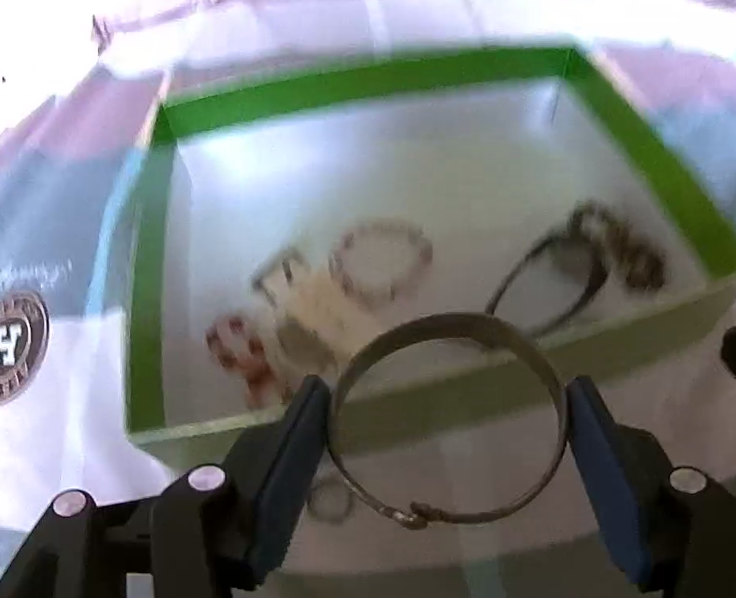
Please report the distance between the lens and the spot at (175,87). Report lengths in inches. Answer: 15.4 inches.
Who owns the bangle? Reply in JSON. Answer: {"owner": null, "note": "can't tell from the photo"}
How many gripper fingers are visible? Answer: Two fingers.
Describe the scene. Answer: A gripper holds a thin metal bangle between its two dark fingers. Behind it is a shallow open box with green edges and a pale inside, holding several blurry items that look like bracelets and other accessories. The box rests on a patterned cloth in white, blue and pink tones.
Has the shallow cardboard box @ (653,166) got more than 4 inches of space between it and the camera? Return a boolean. Answer: True
